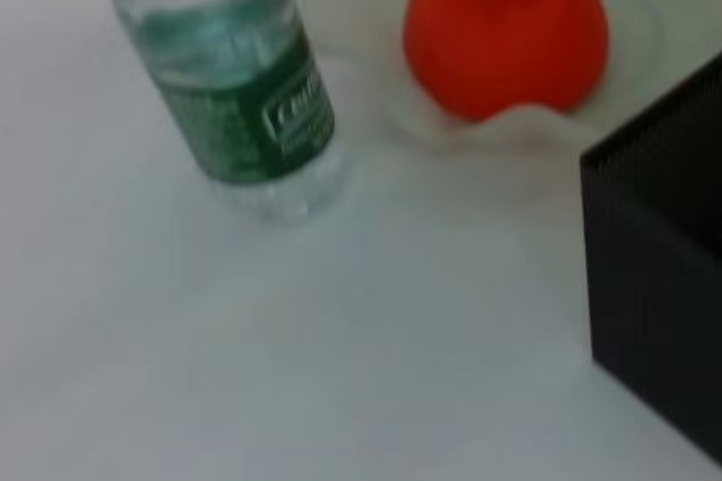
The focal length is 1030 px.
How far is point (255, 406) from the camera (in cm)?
37.9
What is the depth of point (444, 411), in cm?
36.8
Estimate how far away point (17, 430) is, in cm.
38.7
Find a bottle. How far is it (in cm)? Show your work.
Location: (227, 77)
Edges: (150, 79), (301, 25)
Apparent size = sqrt((301 - 150)^2 + (79 - 25)^2) = 160 px
Real size ≈ 5.7 cm
Depth = focal length * real size / apparent size = 1030 * 5.7 / 160 = 36.7 cm
